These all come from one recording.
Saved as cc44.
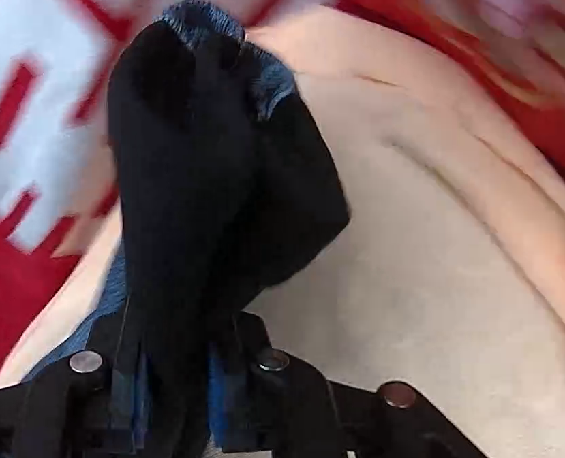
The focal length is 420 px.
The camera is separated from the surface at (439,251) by 188 millimeters.
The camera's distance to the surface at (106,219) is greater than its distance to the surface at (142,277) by 245 millimeters.
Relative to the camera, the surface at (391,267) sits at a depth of 198 millimeters.
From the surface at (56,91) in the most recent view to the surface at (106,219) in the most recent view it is 123 millimeters.
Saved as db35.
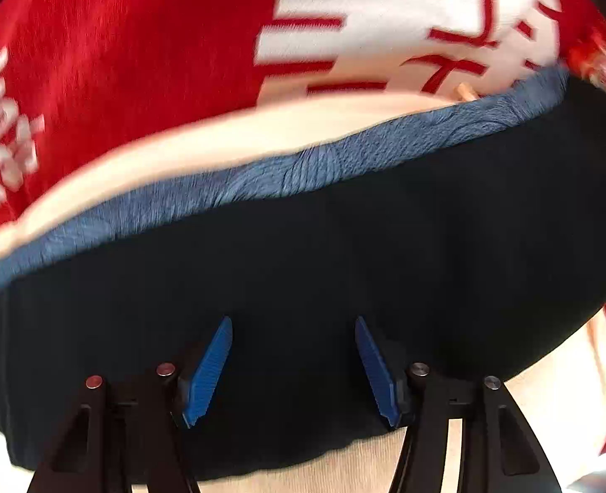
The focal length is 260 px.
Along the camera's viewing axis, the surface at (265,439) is 106 millimeters out.
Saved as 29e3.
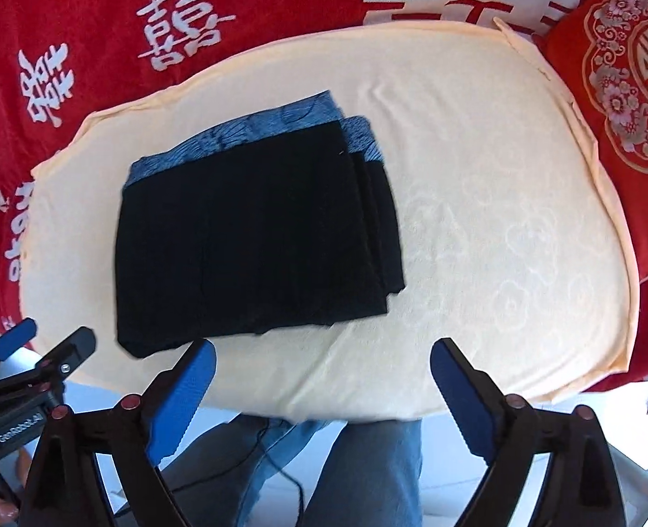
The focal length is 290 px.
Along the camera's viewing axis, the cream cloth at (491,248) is 248 millimeters out.
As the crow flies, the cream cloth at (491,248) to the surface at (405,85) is 206 millimeters.
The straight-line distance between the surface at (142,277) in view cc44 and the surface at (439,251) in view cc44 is 147 millimeters.
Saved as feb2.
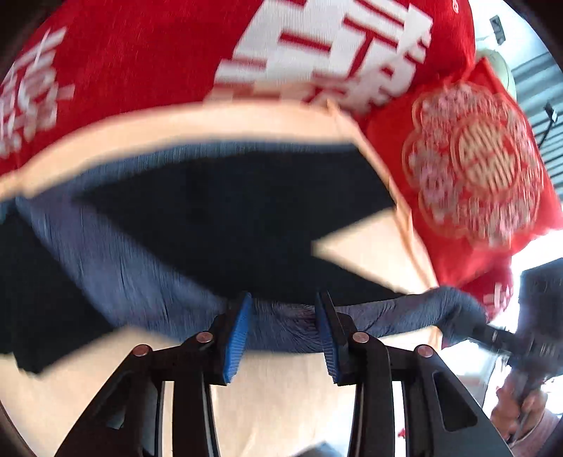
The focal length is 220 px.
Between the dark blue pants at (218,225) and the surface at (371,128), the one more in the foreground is the dark blue pants at (218,225).
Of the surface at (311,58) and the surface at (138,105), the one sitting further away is the surface at (311,58).
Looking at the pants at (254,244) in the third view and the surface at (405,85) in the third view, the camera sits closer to the pants at (254,244) in the third view.
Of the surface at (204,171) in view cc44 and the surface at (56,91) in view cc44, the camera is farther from the surface at (56,91) in view cc44.
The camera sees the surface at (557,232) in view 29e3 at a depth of 240 millimeters.
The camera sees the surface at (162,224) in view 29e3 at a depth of 232 millimeters.
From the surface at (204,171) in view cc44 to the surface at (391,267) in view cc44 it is 141 millimeters.
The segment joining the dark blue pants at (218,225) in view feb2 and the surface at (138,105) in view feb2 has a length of 192 millimeters.
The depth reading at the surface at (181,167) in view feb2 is 200 millimeters.
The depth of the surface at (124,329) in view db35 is 131 millimeters.
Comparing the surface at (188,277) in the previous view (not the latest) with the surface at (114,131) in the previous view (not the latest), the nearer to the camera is the surface at (188,277) in the previous view (not the latest).
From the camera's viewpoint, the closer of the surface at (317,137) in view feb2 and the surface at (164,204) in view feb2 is the surface at (164,204) in view feb2.
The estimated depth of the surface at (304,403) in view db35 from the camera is 114 millimeters.
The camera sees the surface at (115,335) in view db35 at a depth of 128 millimeters.
